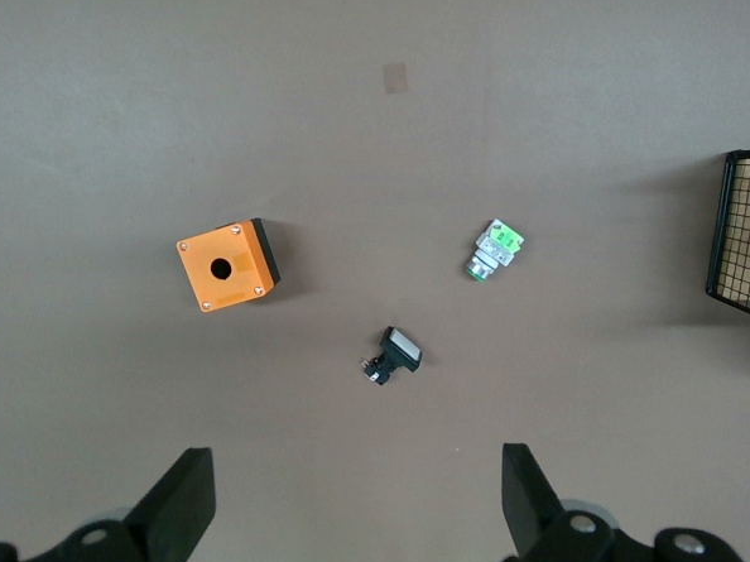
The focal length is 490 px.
### My fingers need to get to the box near (229,265). Left or right, up or down, forward or back, by how much each, in inches?
left 6.1, up 1.5, forward 13.3

